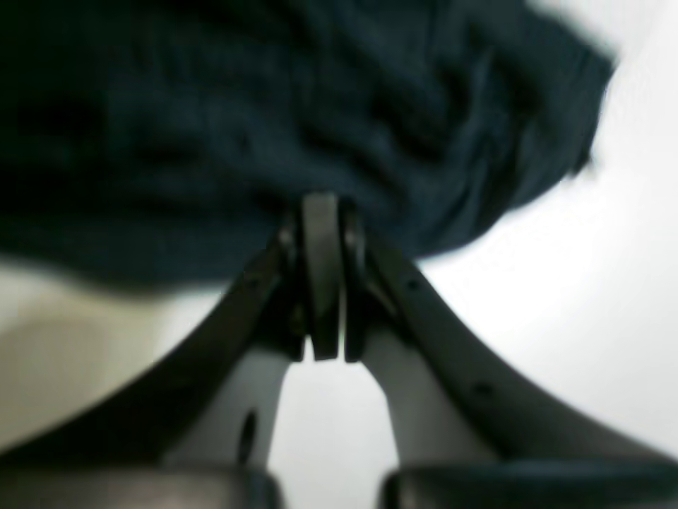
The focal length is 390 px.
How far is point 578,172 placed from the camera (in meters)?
0.238

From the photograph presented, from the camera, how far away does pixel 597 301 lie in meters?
0.225

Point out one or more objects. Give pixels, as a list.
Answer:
- t-shirt (235, 120)

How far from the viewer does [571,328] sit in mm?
217

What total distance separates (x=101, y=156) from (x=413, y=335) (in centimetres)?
15.4

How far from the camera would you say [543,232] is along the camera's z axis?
0.733 ft

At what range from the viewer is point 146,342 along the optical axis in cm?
15.8

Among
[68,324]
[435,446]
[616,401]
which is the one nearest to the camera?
[435,446]

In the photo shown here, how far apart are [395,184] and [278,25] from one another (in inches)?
3.74

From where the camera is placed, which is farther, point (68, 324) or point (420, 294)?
point (68, 324)

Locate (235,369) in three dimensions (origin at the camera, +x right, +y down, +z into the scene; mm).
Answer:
(-16, 18, 61)

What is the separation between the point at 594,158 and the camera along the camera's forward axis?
0.246 m

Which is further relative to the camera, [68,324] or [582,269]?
[582,269]

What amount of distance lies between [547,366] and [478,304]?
0.171ft

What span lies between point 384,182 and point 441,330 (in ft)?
0.433

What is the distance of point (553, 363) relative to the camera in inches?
8.25

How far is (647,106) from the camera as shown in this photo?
26.9 cm

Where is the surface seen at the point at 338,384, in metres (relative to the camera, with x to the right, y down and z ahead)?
(0.000, 0.058, 0.174)
